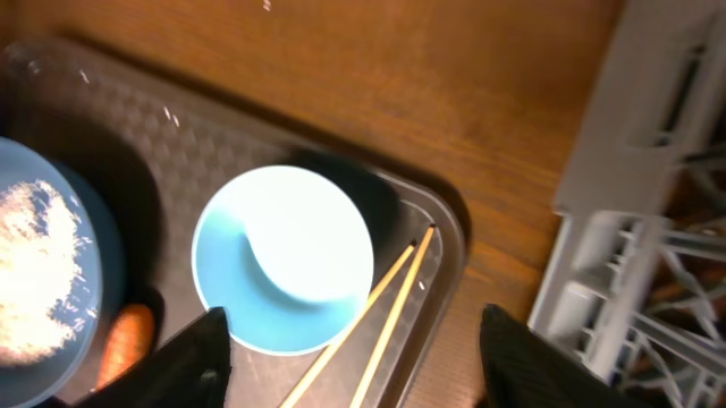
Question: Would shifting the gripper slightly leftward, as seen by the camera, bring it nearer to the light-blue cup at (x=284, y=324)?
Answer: Yes.

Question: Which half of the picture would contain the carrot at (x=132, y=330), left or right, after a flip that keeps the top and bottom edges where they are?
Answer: Right.

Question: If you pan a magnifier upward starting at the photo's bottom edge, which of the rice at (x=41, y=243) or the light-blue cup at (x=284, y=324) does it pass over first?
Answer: The light-blue cup.

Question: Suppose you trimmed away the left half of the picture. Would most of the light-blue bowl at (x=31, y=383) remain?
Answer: No.

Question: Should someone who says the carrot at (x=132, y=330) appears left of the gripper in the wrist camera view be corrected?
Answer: No.

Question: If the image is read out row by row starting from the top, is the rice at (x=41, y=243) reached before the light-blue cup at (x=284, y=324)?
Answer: Yes.

